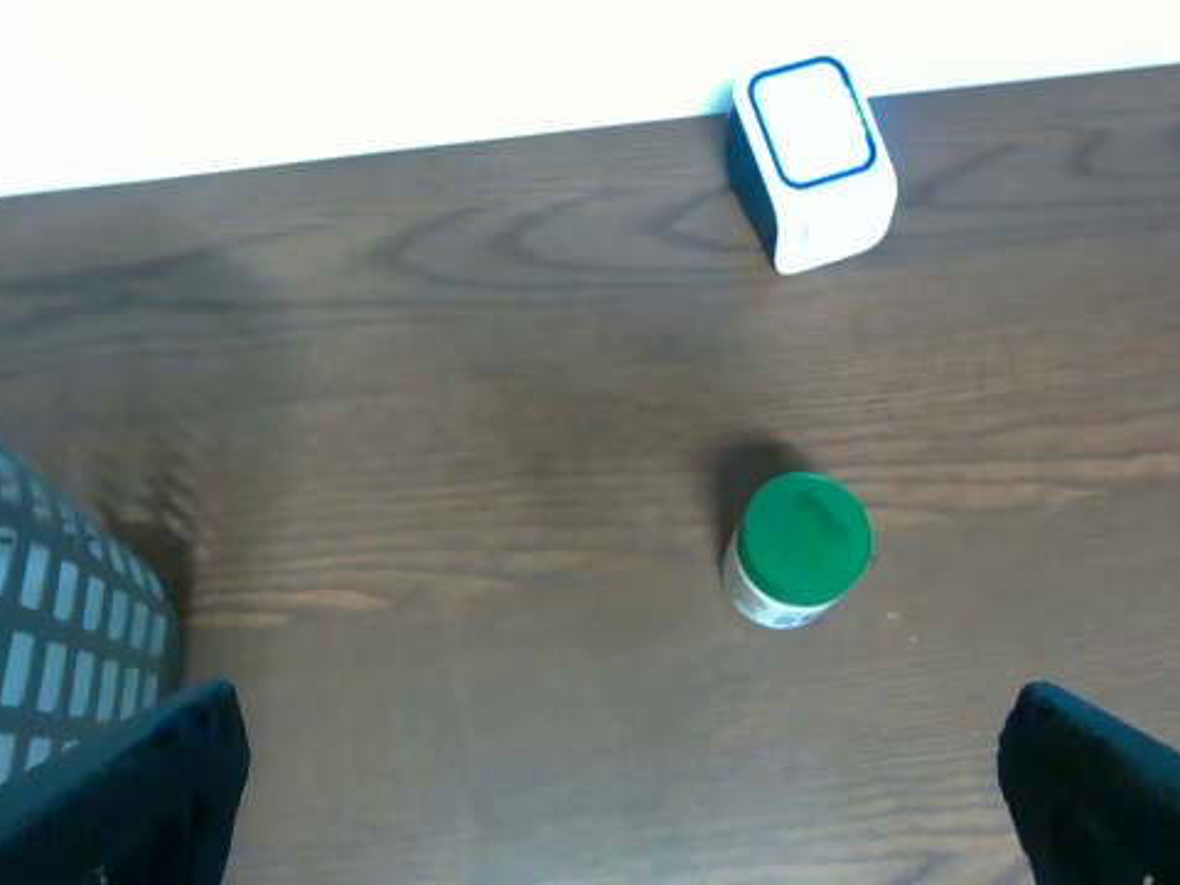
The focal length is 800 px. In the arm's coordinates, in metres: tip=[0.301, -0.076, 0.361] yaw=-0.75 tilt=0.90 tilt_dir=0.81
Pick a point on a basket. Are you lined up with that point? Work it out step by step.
Basket: at (3, 630)
Where the gripper would land if lowered straight down: (597, 798)
Error right in the image: about -0.218 m
Error up in the image: about 0.048 m
Image right, in the arm's axes = (cos(yaw), sin(yaw)) = (cos(-0.75), sin(-0.75)) = (0.732, -0.682)
Image up, in the arm's axes = (-sin(yaw), cos(yaw)) = (0.682, 0.732)
Move = error right * image right + error up * image up = -0.218 * (0.732, -0.682) + 0.048 * (0.682, 0.732) = (-0.127, 0.184) m
Goal = tip + move = (0.301, -0.076) + (-0.127, 0.184) = (0.174, 0.108) m
Length of the move = sqrt((-0.127)^2 + 0.184^2) = 0.224 m
Lined up (within 0.02 m)? 0.224 >= 0.02, so no
